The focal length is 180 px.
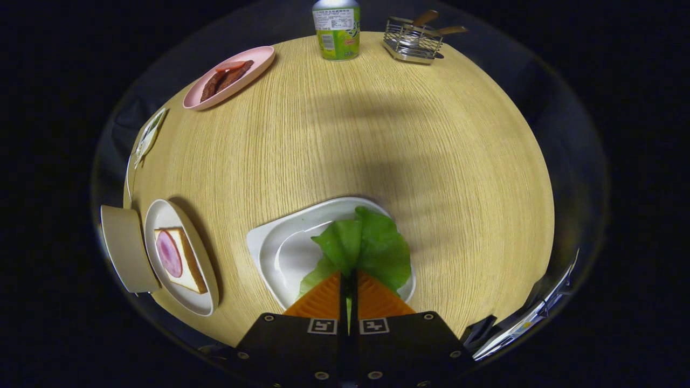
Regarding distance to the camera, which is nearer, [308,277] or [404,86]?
[308,277]

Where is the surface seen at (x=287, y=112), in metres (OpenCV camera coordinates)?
(-0.078, -0.125, 0.182)

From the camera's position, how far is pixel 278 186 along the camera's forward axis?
0.564ft

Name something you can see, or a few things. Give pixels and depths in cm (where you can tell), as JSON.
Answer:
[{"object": "white tray", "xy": [270, 248], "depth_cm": 16.2}, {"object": "leafy greens", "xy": [366, 245], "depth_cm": 14.7}, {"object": "bread", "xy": [180, 261]}]

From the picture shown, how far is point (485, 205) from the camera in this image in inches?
6.40

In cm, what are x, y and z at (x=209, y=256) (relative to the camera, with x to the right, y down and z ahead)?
(-18.3, 8.2, 16.4)

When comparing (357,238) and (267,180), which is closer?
(357,238)

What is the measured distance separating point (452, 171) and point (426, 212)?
6.2cm

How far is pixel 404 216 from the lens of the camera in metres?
0.164

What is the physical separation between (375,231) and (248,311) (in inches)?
8.09

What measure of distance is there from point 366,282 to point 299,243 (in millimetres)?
80

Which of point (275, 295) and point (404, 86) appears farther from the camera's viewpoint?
point (404, 86)

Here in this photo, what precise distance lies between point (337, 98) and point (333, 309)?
0.239 metres

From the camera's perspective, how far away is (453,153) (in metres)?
0.171

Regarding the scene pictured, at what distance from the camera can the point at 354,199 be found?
162mm

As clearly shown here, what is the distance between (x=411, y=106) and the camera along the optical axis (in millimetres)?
180

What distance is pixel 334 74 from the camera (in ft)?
0.627

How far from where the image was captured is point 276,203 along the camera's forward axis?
0.558 ft
